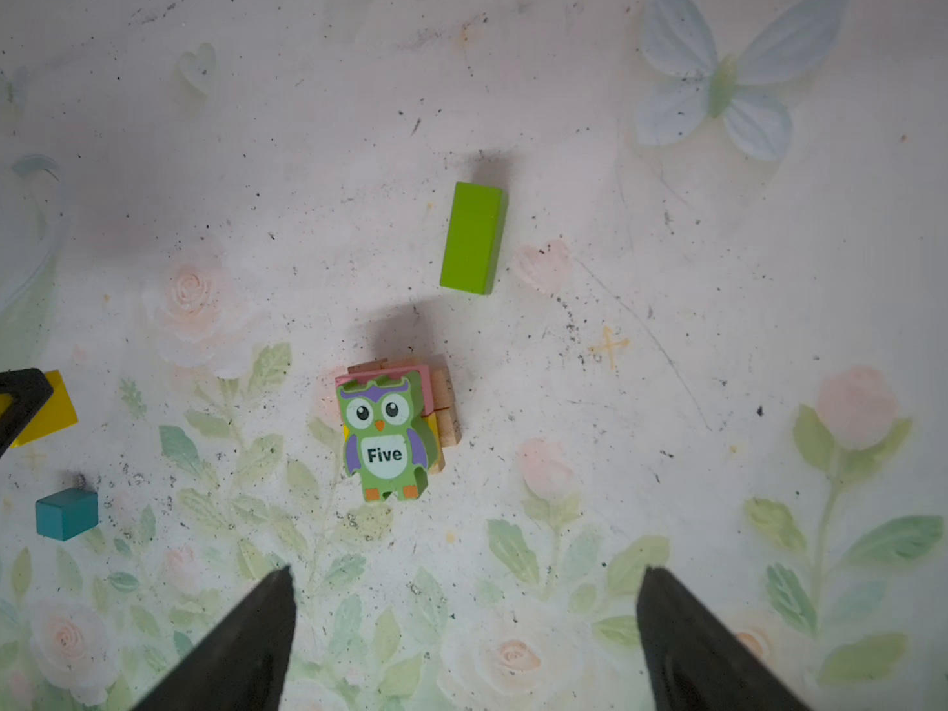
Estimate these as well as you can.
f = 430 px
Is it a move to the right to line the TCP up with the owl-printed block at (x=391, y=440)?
no

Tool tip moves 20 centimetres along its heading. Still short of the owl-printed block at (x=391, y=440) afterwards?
no

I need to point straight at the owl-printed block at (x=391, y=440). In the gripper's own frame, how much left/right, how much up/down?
Left 4.2 centimetres, down 7.4 centimetres.

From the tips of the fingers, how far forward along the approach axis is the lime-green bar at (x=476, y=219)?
Roughly 20.6 centimetres.

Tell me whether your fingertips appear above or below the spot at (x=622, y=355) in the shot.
Below.

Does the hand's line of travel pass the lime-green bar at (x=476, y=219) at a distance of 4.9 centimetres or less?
yes

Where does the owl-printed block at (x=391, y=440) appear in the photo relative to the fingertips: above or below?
Above.

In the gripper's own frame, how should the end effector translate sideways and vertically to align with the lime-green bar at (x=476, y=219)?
Right 0.9 centimetres, up 3.3 centimetres.

